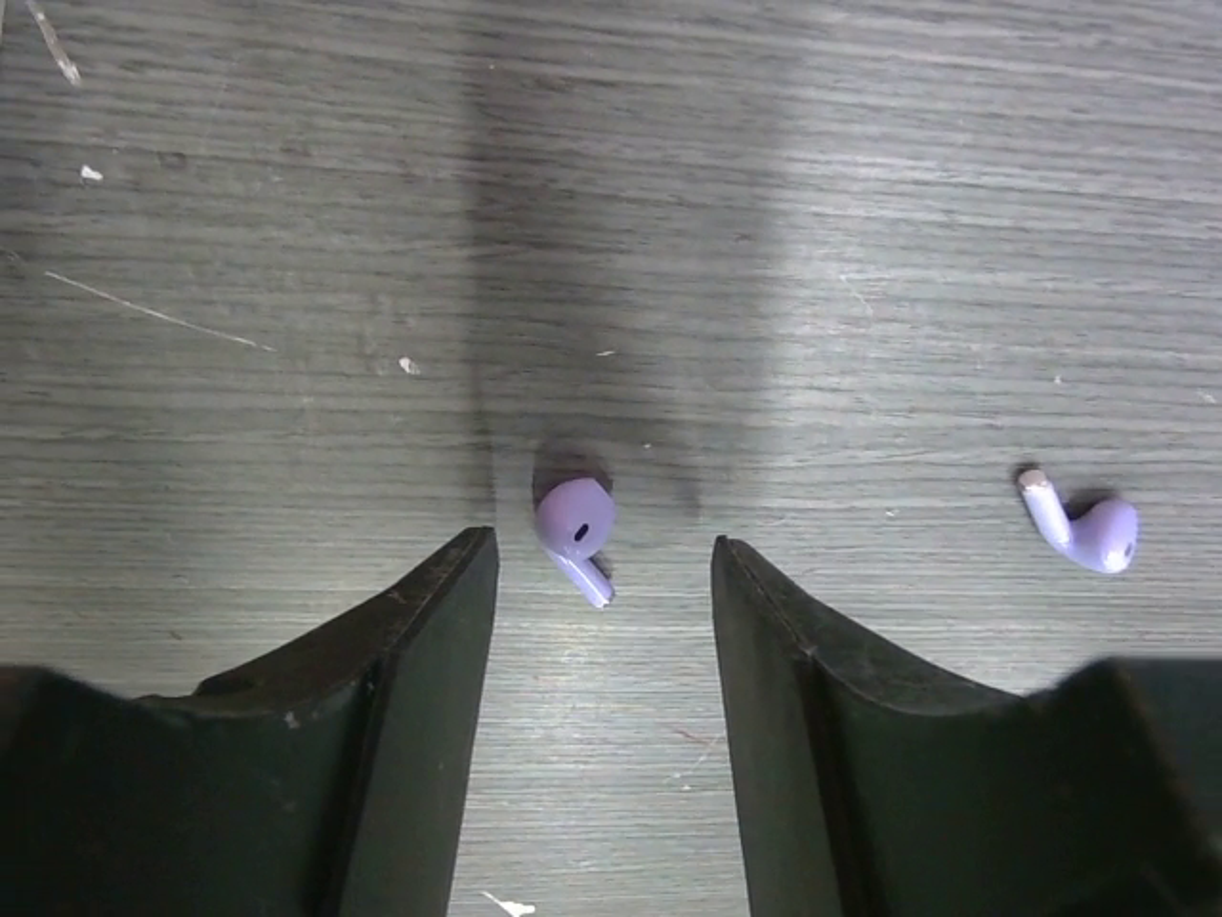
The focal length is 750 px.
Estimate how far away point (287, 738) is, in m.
0.05
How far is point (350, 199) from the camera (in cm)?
12.1
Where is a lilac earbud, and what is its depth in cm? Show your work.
Pixel: (1100, 539)
Endpoints: (1028, 506), (1134, 545)
Size in the image = √((1134 − 1028)² + (545 − 506)²) = 113 px
Real size ≈ 2.5 cm
Distance from the camera = focal length × real size ÷ size in the image = 750 × 2.5 ÷ 113 = 16.6 cm
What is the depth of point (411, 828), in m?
0.09
